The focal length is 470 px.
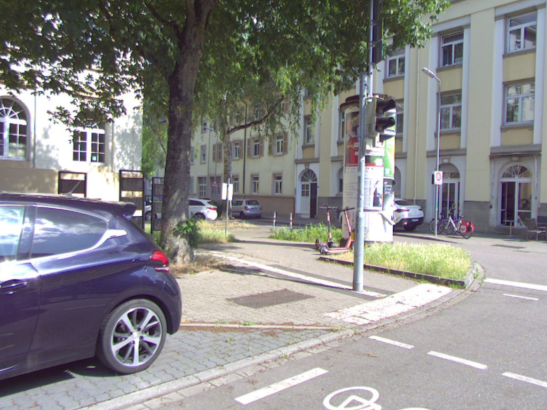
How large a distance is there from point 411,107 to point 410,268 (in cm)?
2001

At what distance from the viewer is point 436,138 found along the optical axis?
2668 cm

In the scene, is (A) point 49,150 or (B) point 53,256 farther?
(A) point 49,150

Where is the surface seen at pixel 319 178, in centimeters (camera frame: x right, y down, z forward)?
(324, -183, 3335)

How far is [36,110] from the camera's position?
1784 centimetres

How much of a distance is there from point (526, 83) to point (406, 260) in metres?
20.0

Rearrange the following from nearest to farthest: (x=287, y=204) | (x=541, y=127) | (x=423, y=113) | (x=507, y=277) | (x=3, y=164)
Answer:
1. (x=507, y=277)
2. (x=3, y=164)
3. (x=541, y=127)
4. (x=423, y=113)
5. (x=287, y=204)

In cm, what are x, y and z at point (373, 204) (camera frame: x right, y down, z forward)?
(268, -1, 1277)

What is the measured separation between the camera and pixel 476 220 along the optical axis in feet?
81.3

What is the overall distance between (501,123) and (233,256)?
1906cm

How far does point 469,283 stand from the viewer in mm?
8497

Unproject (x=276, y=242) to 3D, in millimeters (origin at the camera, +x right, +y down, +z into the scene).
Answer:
(80, 1156, 15115)

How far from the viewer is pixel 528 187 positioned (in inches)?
1055

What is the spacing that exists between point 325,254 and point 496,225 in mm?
15933

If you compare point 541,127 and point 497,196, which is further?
point 497,196

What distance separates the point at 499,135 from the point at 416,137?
449cm

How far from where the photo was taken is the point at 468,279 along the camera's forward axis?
28.1 ft

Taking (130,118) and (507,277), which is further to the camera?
(130,118)

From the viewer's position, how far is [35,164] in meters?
17.9

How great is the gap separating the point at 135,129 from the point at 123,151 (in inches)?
45.0

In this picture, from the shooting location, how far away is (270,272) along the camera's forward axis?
29.0 ft

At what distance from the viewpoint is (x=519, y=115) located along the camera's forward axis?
25390 millimetres

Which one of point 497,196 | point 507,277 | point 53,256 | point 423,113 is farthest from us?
point 423,113
